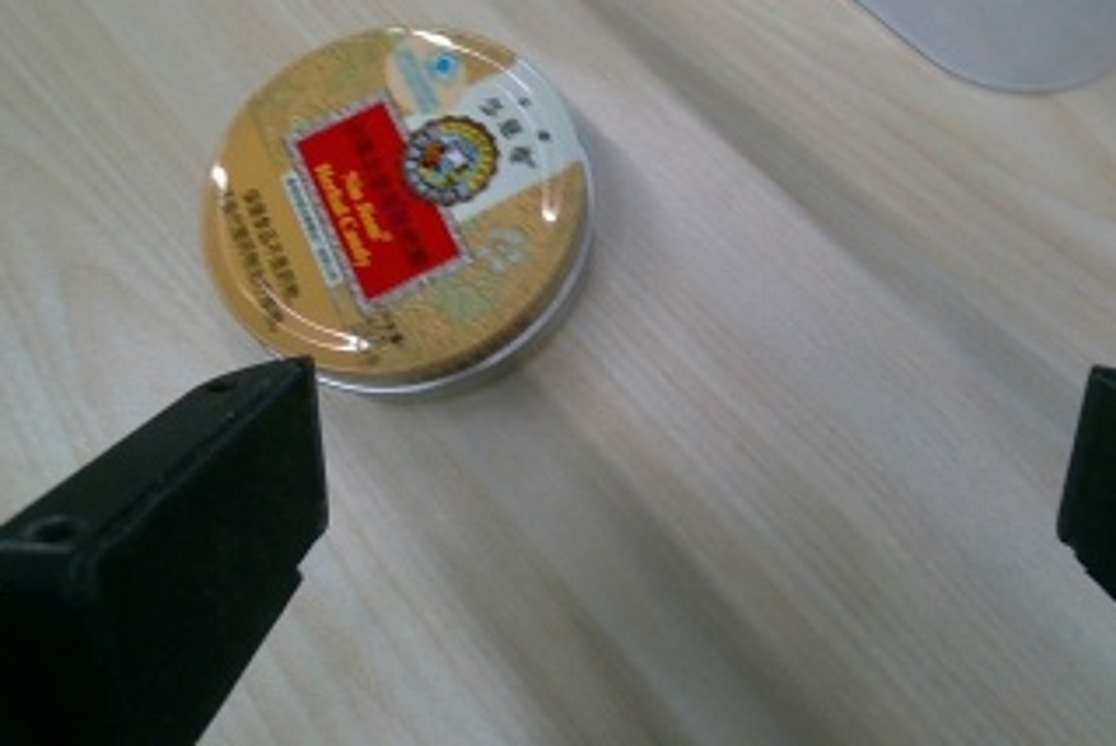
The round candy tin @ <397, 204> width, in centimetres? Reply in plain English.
The width of the round candy tin @ <397, 204> is 6.9 cm.
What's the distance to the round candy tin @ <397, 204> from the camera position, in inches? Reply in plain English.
The z-distance from the camera to the round candy tin @ <397, 204> is 5.3 in.
